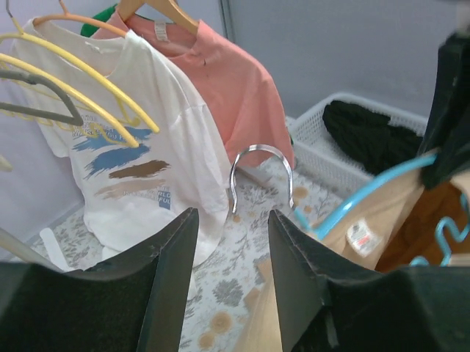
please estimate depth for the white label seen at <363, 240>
0.261 m
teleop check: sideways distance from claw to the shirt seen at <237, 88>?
right: 0.006 m
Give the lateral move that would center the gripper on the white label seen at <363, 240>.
right: 0.120 m
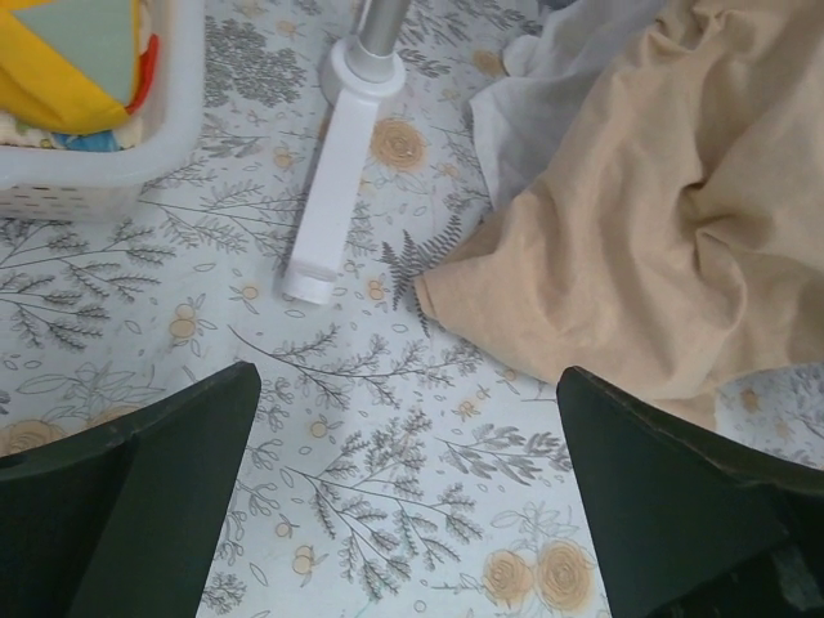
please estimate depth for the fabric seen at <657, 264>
0.327 m
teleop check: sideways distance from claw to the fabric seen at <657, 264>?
right: 0.163 m
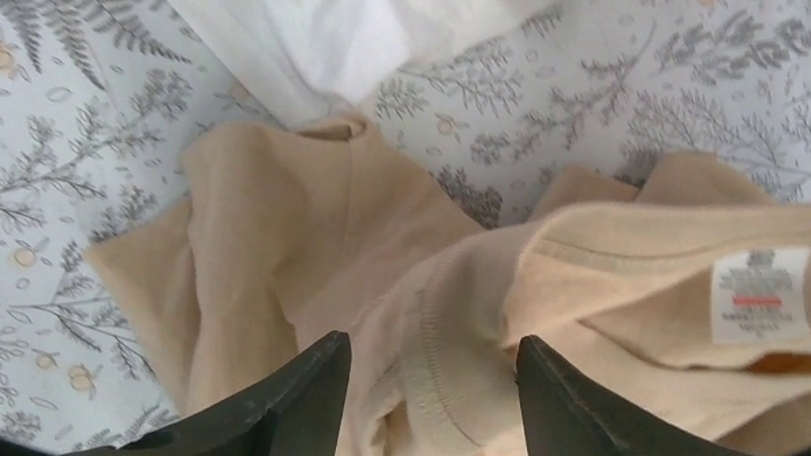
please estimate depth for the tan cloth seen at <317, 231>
0.269 m
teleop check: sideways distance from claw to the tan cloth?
left: 0.058 m
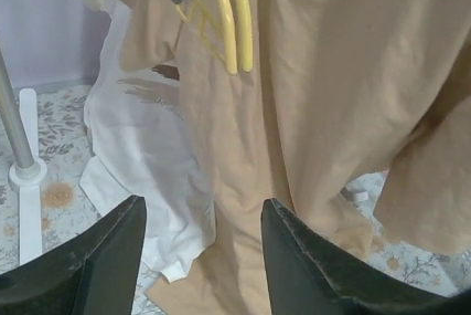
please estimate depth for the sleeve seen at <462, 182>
0.383 m
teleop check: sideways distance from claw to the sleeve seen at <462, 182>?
right: 0.233 m
